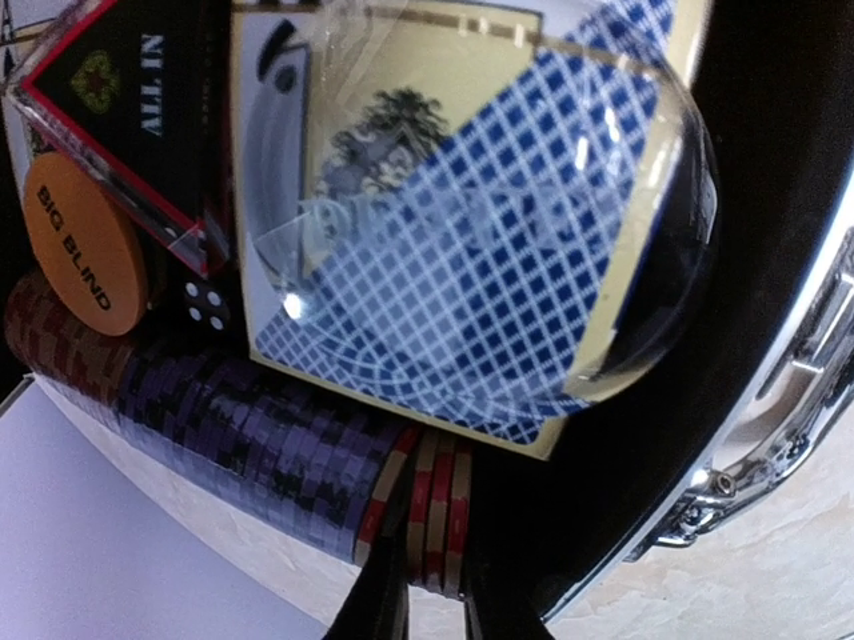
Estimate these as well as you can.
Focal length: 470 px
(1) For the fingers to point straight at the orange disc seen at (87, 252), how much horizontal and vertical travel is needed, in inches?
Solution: 3.1 inches left and 2.5 inches up
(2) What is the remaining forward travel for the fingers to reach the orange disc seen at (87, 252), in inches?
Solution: 0.9 inches
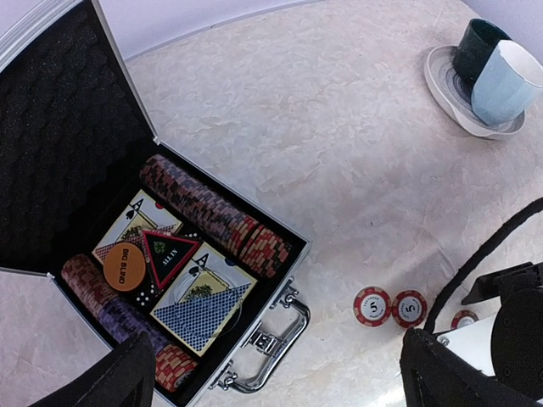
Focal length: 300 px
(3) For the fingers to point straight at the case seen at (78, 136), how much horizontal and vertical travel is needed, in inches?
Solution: 6.6 inches left and 1.7 inches up
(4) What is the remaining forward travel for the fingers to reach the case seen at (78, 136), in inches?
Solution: 6.3 inches
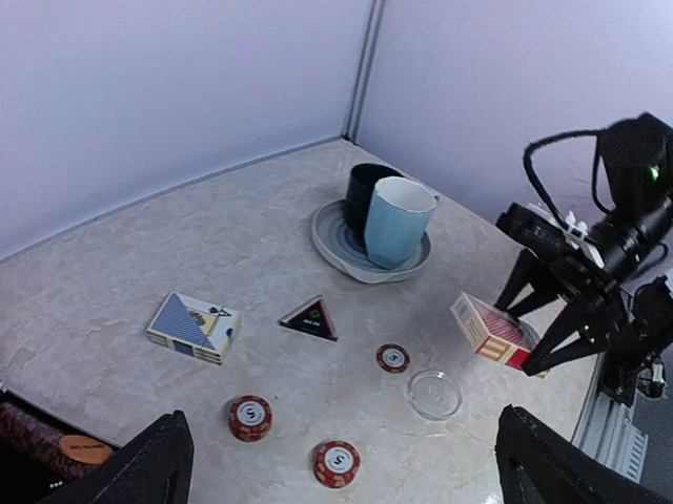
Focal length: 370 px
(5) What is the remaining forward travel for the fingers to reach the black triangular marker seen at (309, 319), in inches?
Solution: 11.8 inches
